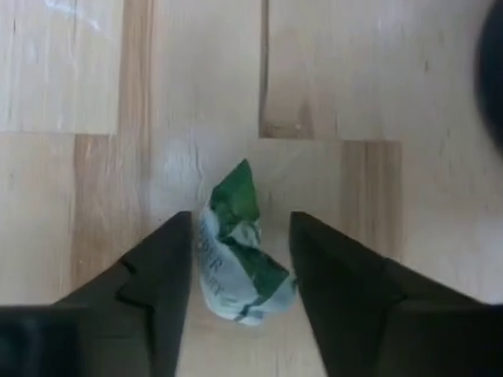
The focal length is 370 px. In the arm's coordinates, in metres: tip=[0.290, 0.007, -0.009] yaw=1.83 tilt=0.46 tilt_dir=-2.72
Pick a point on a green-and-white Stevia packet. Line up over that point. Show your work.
Green-and-white Stevia packet: at (247, 284)
Going straight down, the gripper lands at: (249, 231)
Error right in the image: about -0.001 m
Error up in the image: about -0.012 m
Image right, in the arm's axes = (cos(yaw), sin(yaw)) = (cos(1.83), sin(1.83)) = (-0.256, 0.967)
Image up, in the arm's axes = (-sin(yaw), cos(yaw)) = (-0.967, -0.256)
Move = error right * image right + error up * image up = -0.001 * (-0.256, 0.967) + (-0.012) * (-0.967, -0.256) = (0.012, 0.002) m
New position = tip + move = (0.290, 0.007) + (0.012, 0.002) = (0.302, 0.009) m
Distance to move = sqrt(0.012^2 + 0.002^2) = 0.012 m
Lined up before the move (within 0.02 m)? 0.012 < 0.02, so yes
